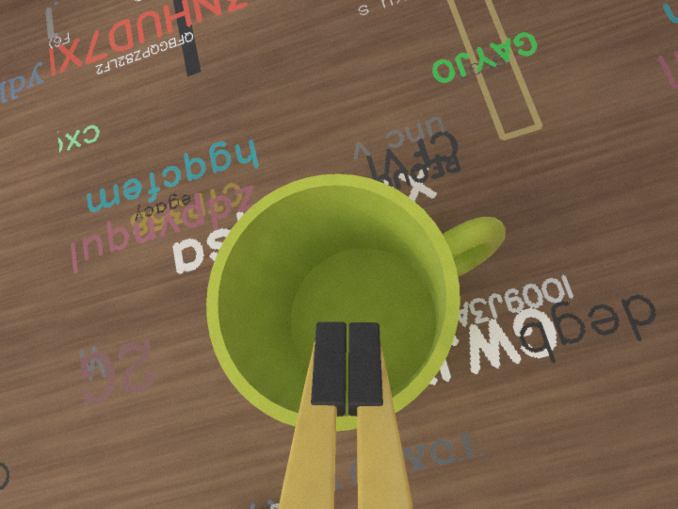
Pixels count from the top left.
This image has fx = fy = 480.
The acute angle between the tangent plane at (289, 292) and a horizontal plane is 88 deg.
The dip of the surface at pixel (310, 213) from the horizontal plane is 89 deg.
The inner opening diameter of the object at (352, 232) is 82 mm.
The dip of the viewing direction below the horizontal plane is 73 deg.
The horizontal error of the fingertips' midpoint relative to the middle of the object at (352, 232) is 17 mm.
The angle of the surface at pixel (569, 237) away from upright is 90 deg.
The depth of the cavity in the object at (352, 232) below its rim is 90 mm.
